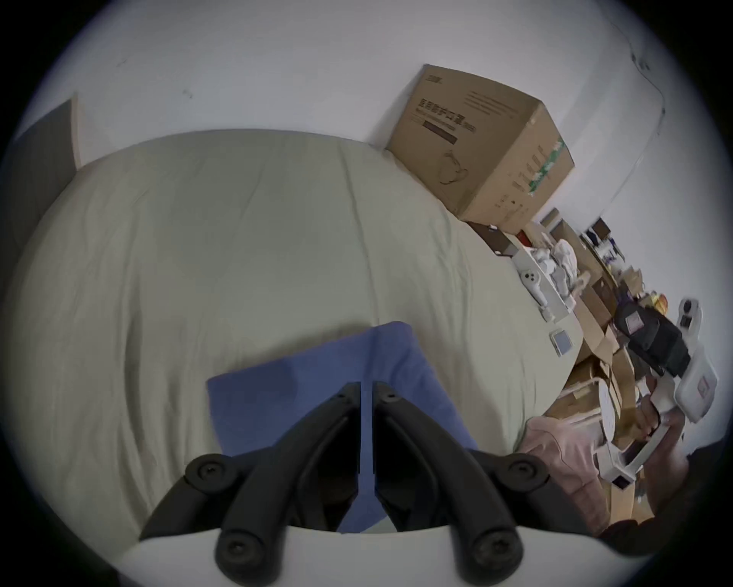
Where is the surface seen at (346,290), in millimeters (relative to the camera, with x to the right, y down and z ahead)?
(-29, -6, 308)

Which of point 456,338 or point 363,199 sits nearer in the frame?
point 456,338

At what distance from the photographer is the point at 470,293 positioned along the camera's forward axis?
16.35 inches

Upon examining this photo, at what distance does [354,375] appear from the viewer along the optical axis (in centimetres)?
23.0

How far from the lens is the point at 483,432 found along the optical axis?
0.244 metres

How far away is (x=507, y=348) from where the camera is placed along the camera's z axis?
0.363 meters

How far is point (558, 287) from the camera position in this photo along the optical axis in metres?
0.587

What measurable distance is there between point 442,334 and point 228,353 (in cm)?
29.5

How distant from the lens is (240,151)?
47.7 cm

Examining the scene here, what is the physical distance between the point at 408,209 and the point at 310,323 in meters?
0.423

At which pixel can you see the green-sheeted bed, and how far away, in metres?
(199, 257), 0.250 metres

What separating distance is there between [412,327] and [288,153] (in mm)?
612

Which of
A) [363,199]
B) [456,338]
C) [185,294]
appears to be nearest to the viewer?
[185,294]

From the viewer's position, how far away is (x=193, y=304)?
0.212 m

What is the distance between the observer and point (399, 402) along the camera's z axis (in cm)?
8.2

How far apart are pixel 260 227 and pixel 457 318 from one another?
37.0cm

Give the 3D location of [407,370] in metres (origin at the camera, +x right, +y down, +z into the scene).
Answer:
(0.048, 0.090, 0.247)

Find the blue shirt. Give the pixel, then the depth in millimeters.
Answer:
(317, 392), 205 millimeters

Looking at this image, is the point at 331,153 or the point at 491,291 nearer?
the point at 491,291
